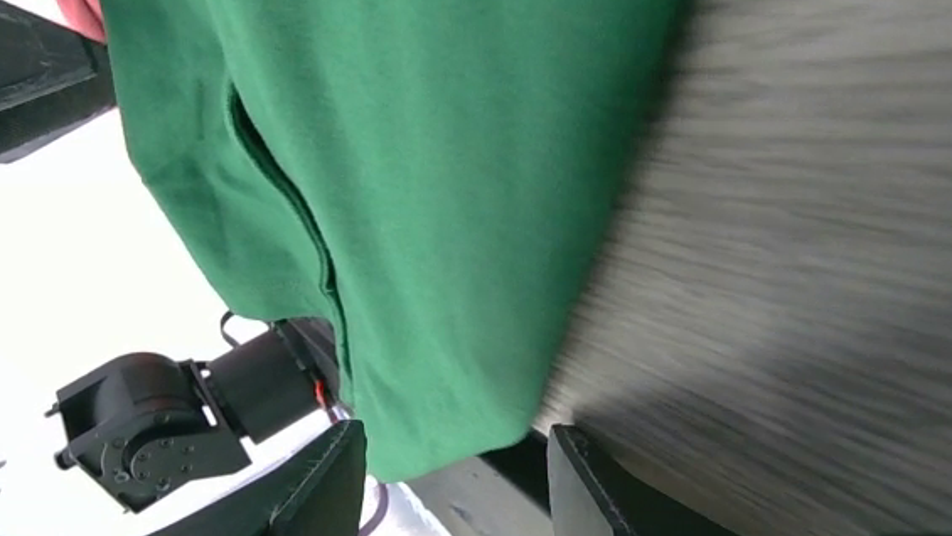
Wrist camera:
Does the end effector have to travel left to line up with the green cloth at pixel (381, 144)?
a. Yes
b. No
a

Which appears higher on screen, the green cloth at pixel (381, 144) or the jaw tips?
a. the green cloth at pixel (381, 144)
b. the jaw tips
a

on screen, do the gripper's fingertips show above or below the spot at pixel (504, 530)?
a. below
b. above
b

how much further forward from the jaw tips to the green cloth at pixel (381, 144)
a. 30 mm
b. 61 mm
a

